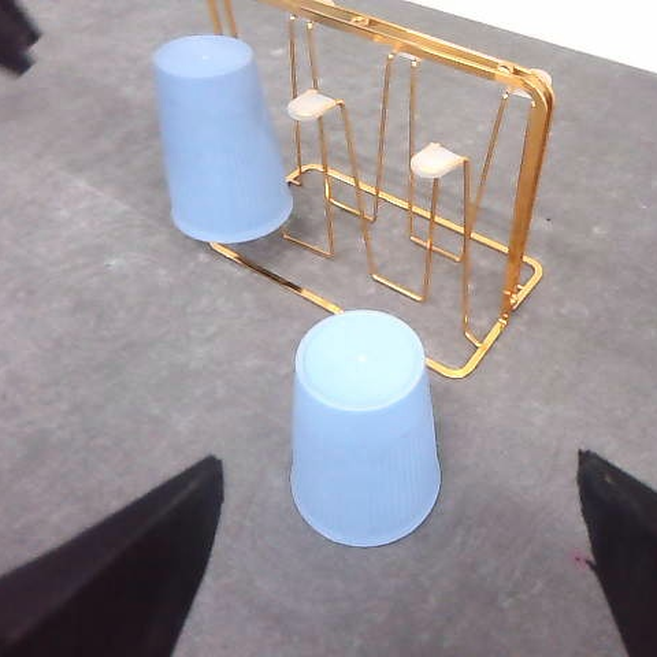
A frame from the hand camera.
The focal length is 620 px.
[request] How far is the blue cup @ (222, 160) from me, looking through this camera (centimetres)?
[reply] 37.7 centimeters
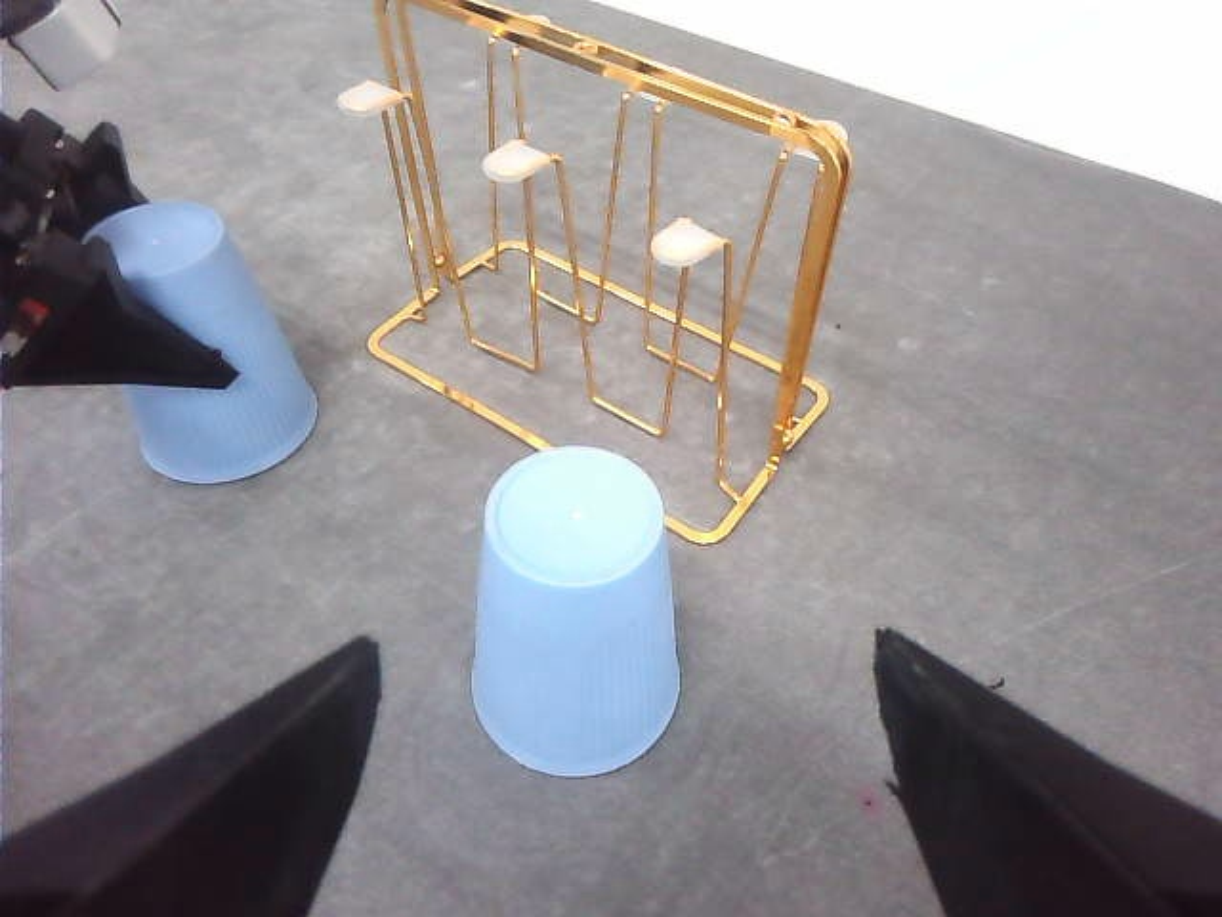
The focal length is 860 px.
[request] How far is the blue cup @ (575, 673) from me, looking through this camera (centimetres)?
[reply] 28.1 centimeters
